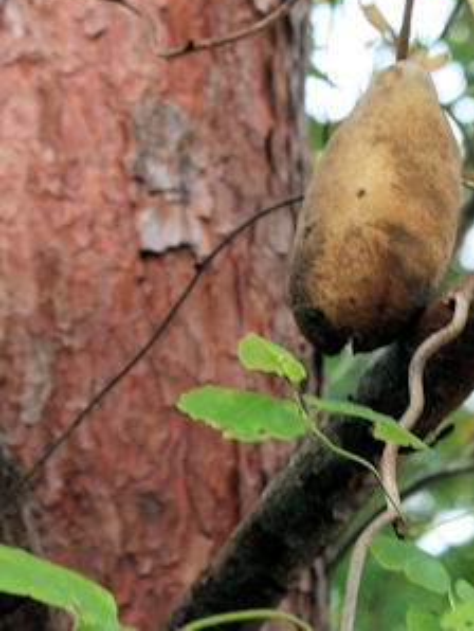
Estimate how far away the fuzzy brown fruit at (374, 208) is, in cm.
149.7
